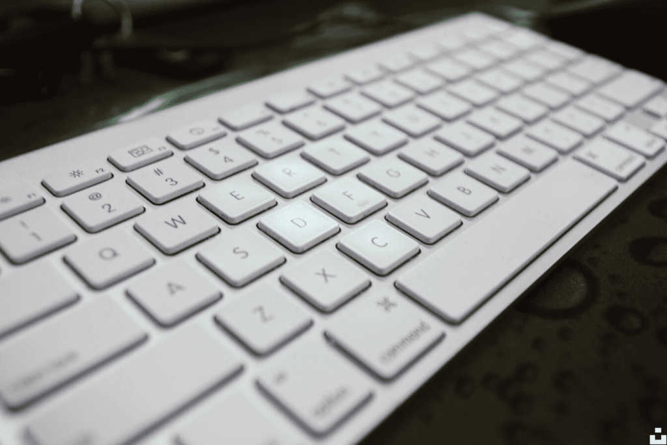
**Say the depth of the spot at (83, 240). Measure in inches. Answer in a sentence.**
The z-distance from the camera to the spot at (83, 240) is 6.7 in.

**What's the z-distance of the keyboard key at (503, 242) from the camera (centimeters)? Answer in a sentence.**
The camera sees the keyboard key at (503, 242) at a depth of 18.5 cm.

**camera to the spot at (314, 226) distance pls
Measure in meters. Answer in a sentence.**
The spot at (314, 226) has a depth from the camera of 0.183 m.

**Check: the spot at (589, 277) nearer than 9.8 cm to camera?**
No.

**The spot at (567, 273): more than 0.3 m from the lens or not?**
No.

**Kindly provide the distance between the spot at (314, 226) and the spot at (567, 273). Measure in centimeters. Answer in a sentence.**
Going straight from the spot at (314, 226) to the spot at (567, 273) covers 8.3 cm.

